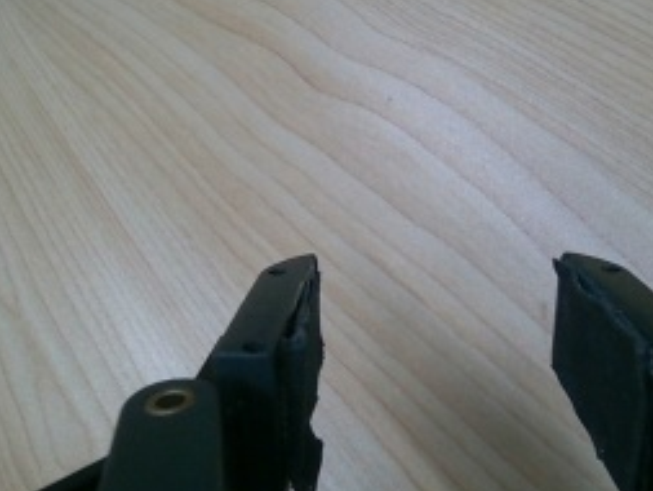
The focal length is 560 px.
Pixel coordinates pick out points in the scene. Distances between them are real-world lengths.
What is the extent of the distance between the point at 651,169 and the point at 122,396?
143mm

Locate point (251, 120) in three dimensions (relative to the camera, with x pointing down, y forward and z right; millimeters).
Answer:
(-37, 172, -22)

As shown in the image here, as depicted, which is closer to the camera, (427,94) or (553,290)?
(553,290)

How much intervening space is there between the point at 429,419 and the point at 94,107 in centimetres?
14.7

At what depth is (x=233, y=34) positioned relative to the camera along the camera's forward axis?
190 mm

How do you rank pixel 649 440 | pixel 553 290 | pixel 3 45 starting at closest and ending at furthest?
pixel 649 440 → pixel 553 290 → pixel 3 45

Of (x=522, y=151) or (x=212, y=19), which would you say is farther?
(x=212, y=19)

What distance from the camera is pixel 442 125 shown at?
0.153 m

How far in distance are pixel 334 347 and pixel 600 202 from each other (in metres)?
0.074

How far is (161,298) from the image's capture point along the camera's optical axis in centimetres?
15.4

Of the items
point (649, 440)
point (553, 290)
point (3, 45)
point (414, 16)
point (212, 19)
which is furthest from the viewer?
point (3, 45)

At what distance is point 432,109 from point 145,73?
98 mm

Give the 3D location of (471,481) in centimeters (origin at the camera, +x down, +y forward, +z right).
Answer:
(5.0, 11.4, 3.1)

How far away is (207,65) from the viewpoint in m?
0.187

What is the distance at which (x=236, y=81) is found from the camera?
0.181 m

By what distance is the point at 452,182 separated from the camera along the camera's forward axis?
0.475 ft

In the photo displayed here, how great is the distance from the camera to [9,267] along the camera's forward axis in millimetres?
173

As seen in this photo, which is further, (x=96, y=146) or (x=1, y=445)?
(x=96, y=146)

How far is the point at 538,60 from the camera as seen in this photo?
15.4 cm

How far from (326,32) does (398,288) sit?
90 millimetres

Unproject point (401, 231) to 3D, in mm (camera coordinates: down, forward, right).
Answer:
(-4, 143, 20)

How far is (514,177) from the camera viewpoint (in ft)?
0.461

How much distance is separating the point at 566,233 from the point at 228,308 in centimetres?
8.7
